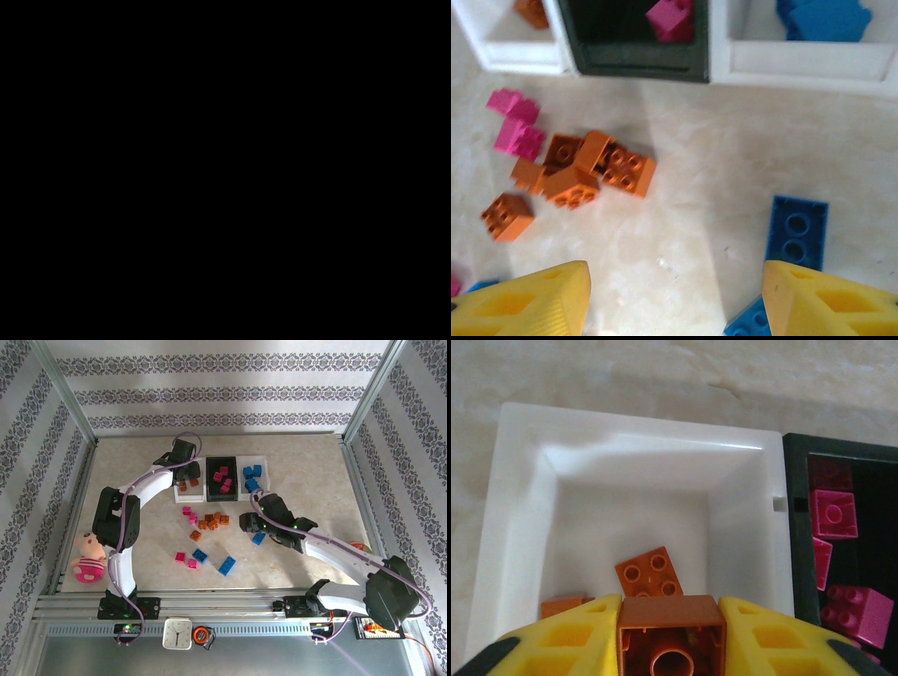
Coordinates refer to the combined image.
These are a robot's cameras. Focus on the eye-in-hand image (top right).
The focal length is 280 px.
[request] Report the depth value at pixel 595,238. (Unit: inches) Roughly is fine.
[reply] 9 in.
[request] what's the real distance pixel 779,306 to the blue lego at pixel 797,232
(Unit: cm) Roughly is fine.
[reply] 10 cm.
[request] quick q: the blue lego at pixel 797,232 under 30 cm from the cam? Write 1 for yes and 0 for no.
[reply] 1
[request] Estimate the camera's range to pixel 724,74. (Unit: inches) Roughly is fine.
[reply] 8 in.
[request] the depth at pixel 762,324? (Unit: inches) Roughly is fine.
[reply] 6 in.
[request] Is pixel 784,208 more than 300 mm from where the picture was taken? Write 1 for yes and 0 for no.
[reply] 0
